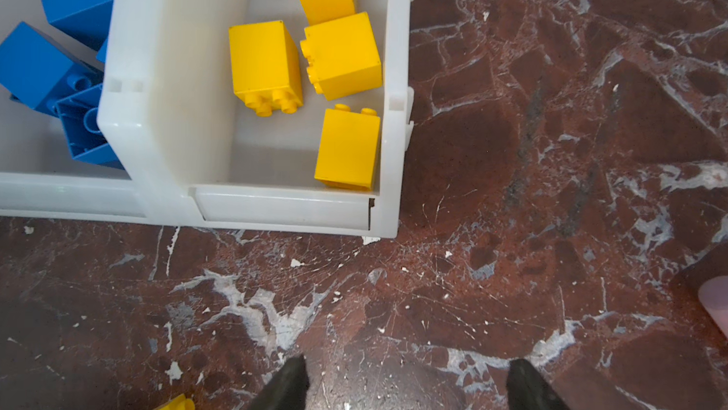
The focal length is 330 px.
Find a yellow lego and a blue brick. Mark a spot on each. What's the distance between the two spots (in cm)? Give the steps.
Yellow lego: pixel (264, 51), depth ≈ 19.1 cm
Blue brick: pixel (32, 67), depth ≈ 18.0 cm
Gap in the image plane ≈ 12.2 cm
Depth gap = 19.1 − 18.0 = 1.1 cm
Total distance = √(gap in the image plane² + depth gap²) = √(12.2² + 1.1²) = 12.2 cm
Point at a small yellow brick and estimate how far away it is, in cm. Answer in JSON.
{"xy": [348, 149], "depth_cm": 18.7}
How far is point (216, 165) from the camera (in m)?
0.20
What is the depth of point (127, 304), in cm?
20.8
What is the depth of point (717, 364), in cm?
21.2
